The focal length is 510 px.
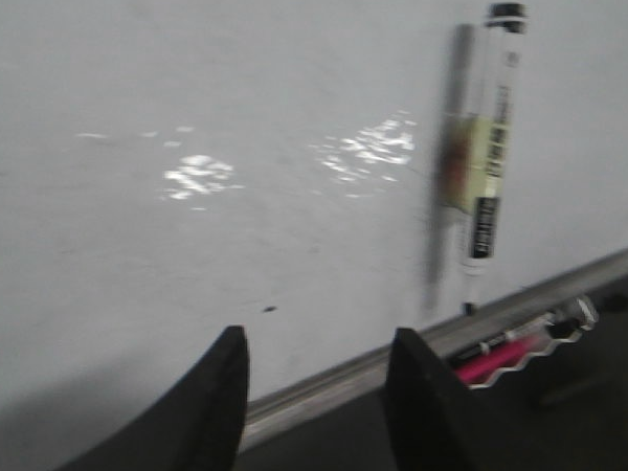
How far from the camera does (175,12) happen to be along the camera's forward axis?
0.561ft

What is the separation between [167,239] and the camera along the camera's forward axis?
19.2 cm

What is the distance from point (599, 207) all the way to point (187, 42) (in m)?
0.260

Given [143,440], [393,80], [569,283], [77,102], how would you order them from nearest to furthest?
[143,440], [77,102], [393,80], [569,283]

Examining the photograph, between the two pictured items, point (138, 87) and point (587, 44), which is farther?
point (587, 44)

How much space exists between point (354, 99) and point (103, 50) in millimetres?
95

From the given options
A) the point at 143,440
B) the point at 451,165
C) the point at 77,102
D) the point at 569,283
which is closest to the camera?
the point at 143,440

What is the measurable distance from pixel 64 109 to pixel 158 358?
9.7cm

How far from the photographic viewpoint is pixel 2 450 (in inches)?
7.16

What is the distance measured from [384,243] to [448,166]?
0.048 metres

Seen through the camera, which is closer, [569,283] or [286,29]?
[286,29]

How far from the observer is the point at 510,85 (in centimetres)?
22.6

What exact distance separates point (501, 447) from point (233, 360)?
1.84 inches

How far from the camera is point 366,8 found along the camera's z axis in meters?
0.201

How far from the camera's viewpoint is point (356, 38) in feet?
0.665

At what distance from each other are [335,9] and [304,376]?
15.3 cm

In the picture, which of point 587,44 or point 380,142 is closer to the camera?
point 380,142

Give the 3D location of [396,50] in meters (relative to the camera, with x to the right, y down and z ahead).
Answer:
(0.034, -0.077, 0.213)

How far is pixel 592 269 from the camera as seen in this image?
326 mm

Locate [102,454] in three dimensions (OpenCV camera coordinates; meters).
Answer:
(-0.027, 0.028, 0.068)

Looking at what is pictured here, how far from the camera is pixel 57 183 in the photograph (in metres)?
0.170

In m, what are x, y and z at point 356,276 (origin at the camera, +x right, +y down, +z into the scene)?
(0.019, 0.019, 0.236)

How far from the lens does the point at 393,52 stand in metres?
0.212
